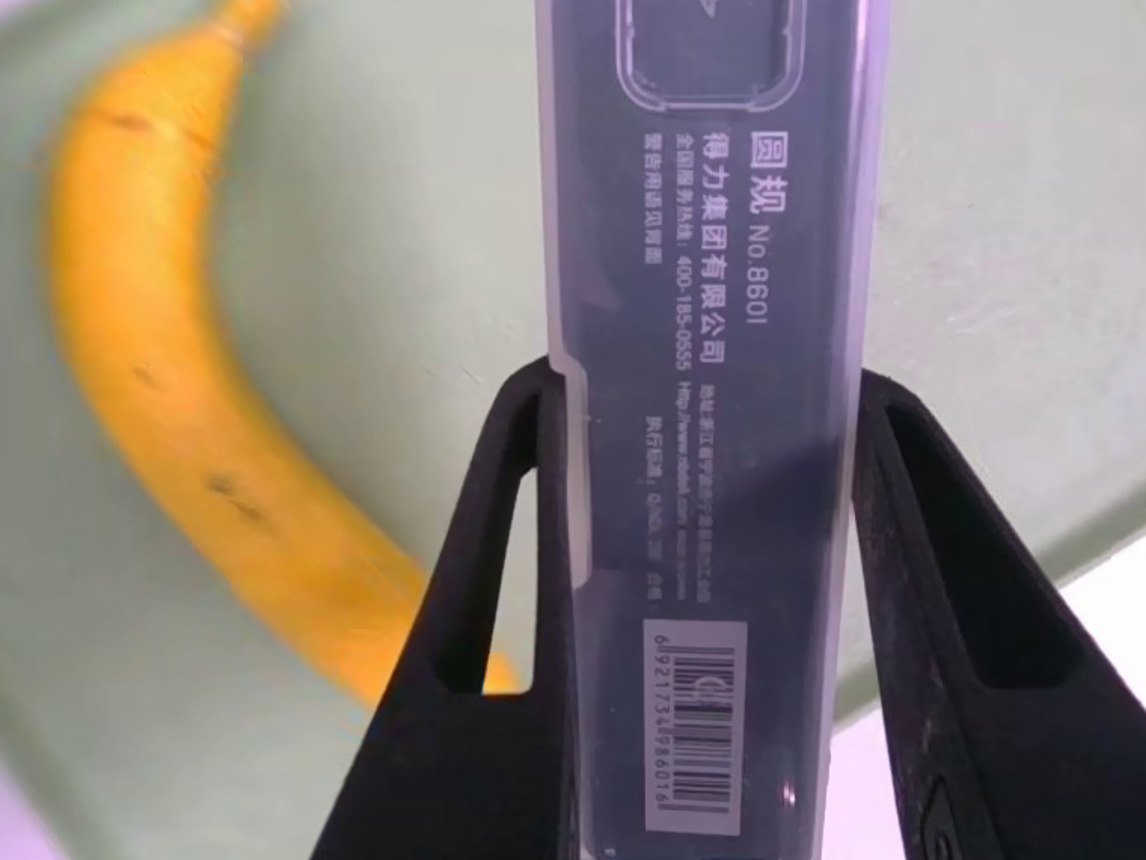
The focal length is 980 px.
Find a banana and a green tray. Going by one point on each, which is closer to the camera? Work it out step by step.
Banana: at (317, 572), depth ~ 22.3 cm
Green tray: at (1121, 305), depth ~ 27.3 cm
Comparison: 22.3 < 27.3
Closer to the camera: banana
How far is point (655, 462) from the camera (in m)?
0.144
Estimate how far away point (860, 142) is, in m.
0.129
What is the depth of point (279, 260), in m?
0.253
